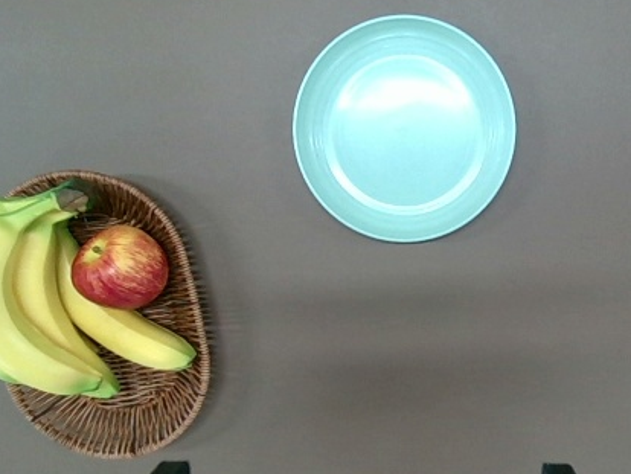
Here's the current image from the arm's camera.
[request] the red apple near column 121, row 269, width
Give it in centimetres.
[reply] 7.2cm
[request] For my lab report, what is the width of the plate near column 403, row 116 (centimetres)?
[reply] 19.7cm
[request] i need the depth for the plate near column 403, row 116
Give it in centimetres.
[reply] 53.9cm
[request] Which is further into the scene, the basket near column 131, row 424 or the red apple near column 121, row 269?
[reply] the basket
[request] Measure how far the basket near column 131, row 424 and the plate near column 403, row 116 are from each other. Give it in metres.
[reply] 0.398m
